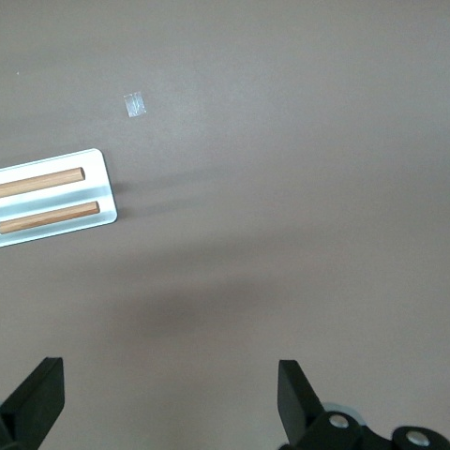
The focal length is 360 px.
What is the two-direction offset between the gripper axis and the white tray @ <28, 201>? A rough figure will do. left by 23 centimeters, up by 7 centimeters
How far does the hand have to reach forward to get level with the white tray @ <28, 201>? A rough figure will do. 35 centimeters
